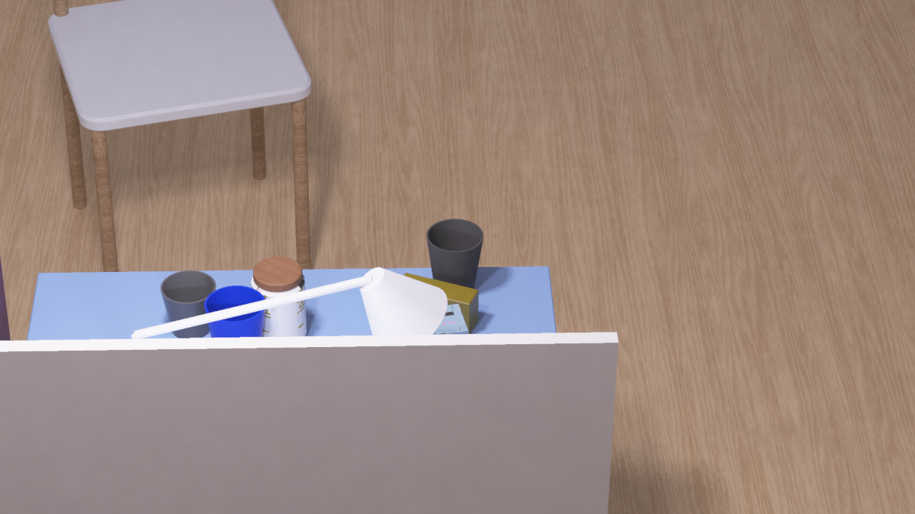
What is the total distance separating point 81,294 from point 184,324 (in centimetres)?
56.2

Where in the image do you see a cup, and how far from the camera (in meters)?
(187, 300), 3.696 meters

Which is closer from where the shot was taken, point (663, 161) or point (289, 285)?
point (289, 285)

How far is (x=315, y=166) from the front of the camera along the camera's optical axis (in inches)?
205.12

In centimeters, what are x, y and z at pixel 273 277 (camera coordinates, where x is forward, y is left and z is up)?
(358.9, 26.8, -3.0)

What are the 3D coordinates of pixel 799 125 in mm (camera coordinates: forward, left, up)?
(5360, -744, 287)

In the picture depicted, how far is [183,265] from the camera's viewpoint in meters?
4.92

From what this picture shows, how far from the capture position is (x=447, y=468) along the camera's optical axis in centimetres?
298.9

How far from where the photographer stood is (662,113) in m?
5.39

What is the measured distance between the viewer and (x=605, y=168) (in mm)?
5216

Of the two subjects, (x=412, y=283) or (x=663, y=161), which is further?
(x=663, y=161)

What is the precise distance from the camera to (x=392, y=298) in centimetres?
322.5

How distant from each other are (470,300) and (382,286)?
44.8 centimetres

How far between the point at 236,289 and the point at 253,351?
73.5cm

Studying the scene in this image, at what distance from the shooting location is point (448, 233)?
3.76 meters

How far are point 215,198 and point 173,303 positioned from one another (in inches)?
59.45

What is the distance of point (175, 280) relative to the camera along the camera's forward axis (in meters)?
3.67

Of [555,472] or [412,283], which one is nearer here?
[555,472]
